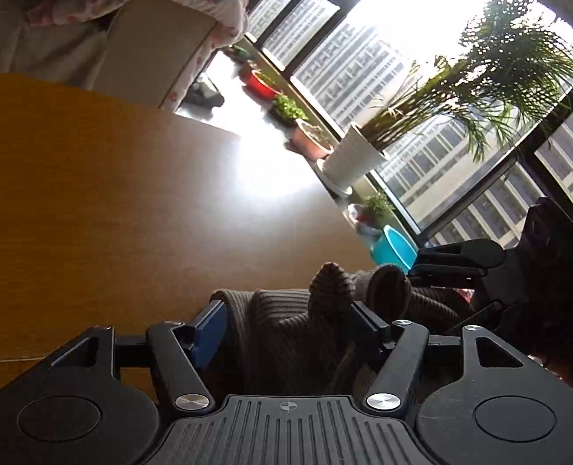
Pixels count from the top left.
Where along the depth axis is the tabletop at (69, 203), counting from the camera? Answer in a sentence. The distance between the lens and the tabletop at (69, 203) is 18.3 centimetres.
How far is the tabletop at (69, 203) located from the spot at (234, 425)? Answer in a sentence. The tabletop at (69, 203) and the spot at (234, 425) sit about 19.7 centimetres from each other.
depth of the spot at (234, 425)
Answer in a sentence. The depth of the spot at (234, 425) is 5.2 centimetres.
Is the spot at (115, 60) more than 100 centimetres from where the picture was taken? Return a boolean. False
Can you measure the spot at (551, 185) to the spot at (459, 29)? Answer in a sentence. Measured point to point, the spot at (551, 185) and the spot at (459, 29) are 129.5 centimetres apart.
